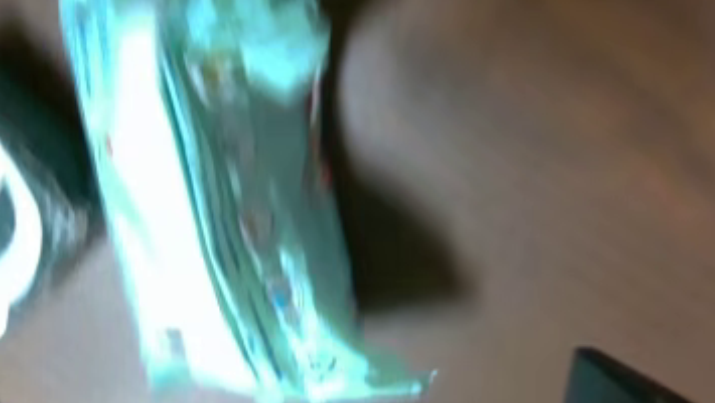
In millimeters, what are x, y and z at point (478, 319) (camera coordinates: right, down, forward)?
(30, 30, 173)

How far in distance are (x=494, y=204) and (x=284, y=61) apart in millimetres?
61

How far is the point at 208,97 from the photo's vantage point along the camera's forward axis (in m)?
0.12

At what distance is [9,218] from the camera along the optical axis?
16.1 centimetres

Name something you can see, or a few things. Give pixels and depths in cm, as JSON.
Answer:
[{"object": "teal packet", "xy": [210, 166], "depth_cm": 12.8}]

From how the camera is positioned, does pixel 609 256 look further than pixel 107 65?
Yes

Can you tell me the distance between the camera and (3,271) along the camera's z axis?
16.9 centimetres

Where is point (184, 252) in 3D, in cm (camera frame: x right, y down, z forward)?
(-3.7, 1.1, 13.5)

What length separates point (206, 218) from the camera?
0.428ft

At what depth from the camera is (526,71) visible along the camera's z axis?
0.14 m

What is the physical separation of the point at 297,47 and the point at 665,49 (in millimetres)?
73

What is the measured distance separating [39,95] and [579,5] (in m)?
0.14

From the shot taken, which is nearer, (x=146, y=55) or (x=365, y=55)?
(x=146, y=55)

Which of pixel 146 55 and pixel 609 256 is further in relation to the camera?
pixel 609 256

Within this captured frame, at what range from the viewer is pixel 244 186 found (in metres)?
0.13

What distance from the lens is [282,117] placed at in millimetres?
137

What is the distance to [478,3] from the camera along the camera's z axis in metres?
0.14

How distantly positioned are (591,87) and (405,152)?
0.136 feet
